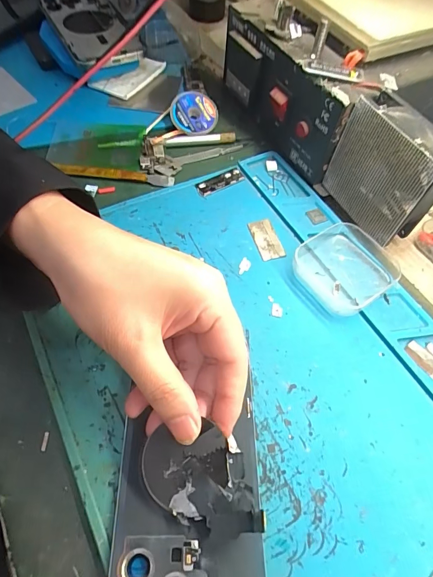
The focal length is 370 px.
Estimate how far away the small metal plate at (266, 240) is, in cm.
29.4
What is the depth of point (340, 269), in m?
0.267
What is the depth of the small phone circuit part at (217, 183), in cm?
32.4
